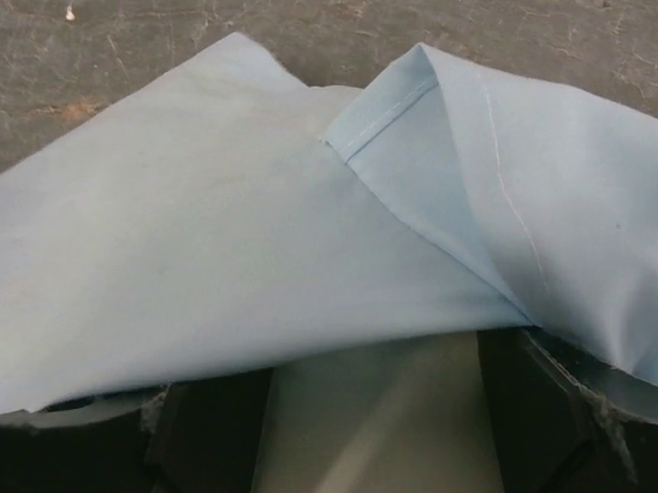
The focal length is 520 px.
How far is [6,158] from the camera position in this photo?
0.971 ft

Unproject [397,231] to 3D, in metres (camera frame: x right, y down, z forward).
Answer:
(0.022, -0.005, 0.159)

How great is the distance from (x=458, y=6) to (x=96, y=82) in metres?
0.198

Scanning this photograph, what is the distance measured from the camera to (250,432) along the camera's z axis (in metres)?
0.127

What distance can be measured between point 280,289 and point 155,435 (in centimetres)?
7.7

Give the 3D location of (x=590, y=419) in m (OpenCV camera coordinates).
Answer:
(0.036, 0.024, 0.069)

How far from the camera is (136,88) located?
0.949 feet

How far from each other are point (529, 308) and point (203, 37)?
23.1cm

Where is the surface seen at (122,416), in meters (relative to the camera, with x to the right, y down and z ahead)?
(-0.026, 0.022, 0.069)

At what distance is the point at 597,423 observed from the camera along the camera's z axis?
0.219ft

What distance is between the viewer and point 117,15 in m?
0.298

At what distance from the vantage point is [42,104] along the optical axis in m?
0.297

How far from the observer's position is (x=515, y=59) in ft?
0.843

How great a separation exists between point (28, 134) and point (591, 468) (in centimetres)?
31.5

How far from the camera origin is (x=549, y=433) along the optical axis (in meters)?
0.085

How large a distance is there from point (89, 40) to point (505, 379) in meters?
0.289

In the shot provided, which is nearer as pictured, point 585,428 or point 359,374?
point 585,428

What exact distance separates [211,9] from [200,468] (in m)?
0.263

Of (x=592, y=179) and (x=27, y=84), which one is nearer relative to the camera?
(x=592, y=179)

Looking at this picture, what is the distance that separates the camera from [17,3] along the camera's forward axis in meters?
0.309

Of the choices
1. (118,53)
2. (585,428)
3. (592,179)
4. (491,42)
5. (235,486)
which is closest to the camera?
(585,428)

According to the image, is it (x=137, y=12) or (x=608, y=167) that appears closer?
(x=608, y=167)

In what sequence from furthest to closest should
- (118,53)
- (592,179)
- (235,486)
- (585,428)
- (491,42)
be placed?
(118,53) > (491,42) > (592,179) > (235,486) > (585,428)
